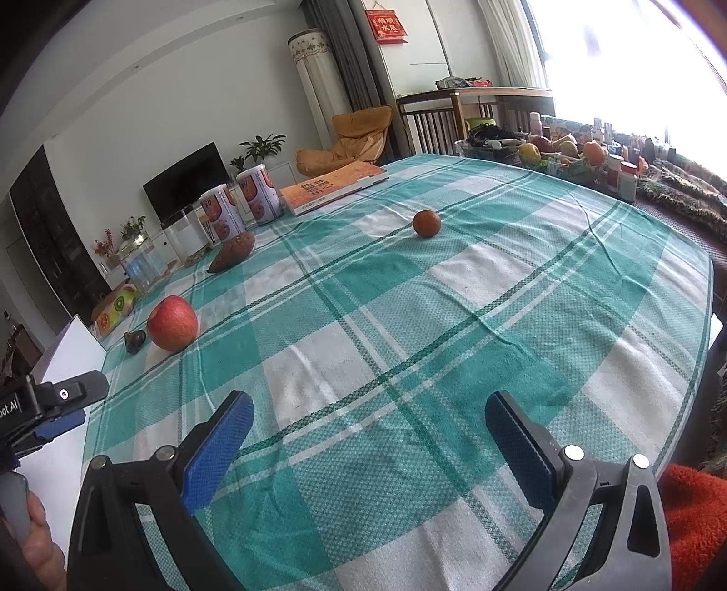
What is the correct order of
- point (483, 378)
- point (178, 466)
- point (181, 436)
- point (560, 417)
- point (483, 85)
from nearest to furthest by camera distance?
point (178, 466) < point (560, 417) < point (483, 378) < point (181, 436) < point (483, 85)

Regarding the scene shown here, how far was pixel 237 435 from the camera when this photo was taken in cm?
9.4

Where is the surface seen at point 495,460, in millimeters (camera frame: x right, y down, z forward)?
(68, 78, 122)

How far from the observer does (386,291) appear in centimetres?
25.4

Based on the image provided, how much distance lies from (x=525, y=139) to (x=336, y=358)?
2.915ft

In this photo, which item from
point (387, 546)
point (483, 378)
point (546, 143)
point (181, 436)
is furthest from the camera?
point (546, 143)

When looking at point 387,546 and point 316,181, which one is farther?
point 316,181

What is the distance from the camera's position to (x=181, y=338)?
26.5 cm

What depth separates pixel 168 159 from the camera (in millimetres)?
1958

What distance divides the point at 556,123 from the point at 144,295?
161.3 centimetres

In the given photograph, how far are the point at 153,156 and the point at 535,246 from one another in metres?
3.218

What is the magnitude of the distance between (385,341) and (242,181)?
46.4 cm

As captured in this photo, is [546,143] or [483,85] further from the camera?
[483,85]

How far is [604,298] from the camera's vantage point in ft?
0.556

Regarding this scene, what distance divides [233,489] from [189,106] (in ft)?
10.622

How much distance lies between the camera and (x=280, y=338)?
246 mm

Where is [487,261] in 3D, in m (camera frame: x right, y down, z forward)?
(0.114, -0.049, 0.246)

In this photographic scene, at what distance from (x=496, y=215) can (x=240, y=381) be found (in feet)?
1.108

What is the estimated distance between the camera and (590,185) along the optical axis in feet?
1.500

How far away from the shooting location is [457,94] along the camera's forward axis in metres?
1.350

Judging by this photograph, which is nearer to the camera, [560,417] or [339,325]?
[560,417]

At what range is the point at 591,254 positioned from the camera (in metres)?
0.210

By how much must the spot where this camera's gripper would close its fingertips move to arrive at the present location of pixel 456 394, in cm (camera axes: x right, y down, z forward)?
(5.3, 1.3, 3.0)

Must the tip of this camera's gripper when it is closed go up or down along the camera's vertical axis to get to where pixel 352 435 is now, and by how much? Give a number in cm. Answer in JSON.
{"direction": "down", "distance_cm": 3.8}

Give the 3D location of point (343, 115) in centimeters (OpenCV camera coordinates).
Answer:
(-22.0, -175.3, 203.7)

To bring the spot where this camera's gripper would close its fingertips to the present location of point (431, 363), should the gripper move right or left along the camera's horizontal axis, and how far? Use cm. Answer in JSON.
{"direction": "right", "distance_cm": 4.1}

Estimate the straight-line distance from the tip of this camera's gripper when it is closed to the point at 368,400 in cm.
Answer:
5.0
